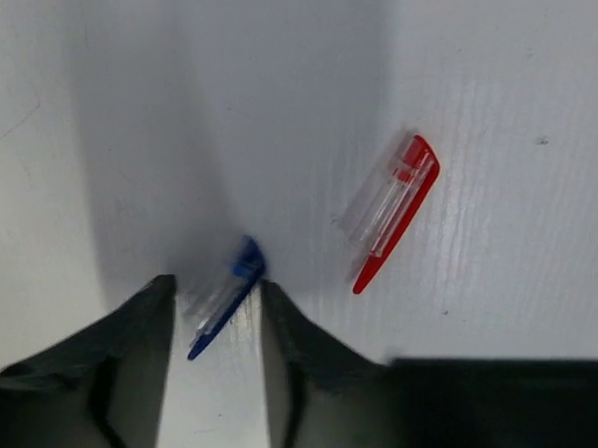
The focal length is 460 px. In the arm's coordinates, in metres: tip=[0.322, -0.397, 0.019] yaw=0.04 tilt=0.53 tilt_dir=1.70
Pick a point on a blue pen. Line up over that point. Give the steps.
Blue pen: at (250, 265)
Going straight down, the gripper lands at: (215, 286)
Error right in the picture ~ 0.011 m
Error up in the picture ~ 0.009 m
Picture right, in the arm's axes = (cos(yaw), sin(yaw)) = (cos(0.04), sin(0.04)) = (0.999, 0.040)
Picture up, in the arm's axes = (-sin(yaw), cos(yaw)) = (-0.040, 0.999)
Move = error right * picture right + error up * picture up = 0.011 * (0.999, 0.040) + 0.009 * (-0.040, 0.999) = (0.011, 0.009) m
Goal = tip + move = (0.322, -0.397) + (0.011, 0.009) = (0.333, -0.388) m
Distance to move = sqrt(0.011**2 + 0.009**2) = 0.014 m
Lined up before moving (within 0.02 m)? 0.014 < 0.02, so yes
